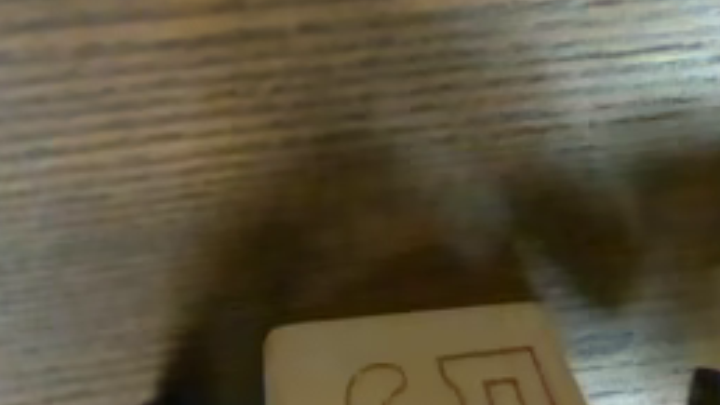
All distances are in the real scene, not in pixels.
distance between pixel (233, 230) and pixel (478, 87) ... 27 mm.
distance from camera to pixel (233, 230) ... 89 mm.
estimated depth of pixel (414, 297) ... 96 mm.
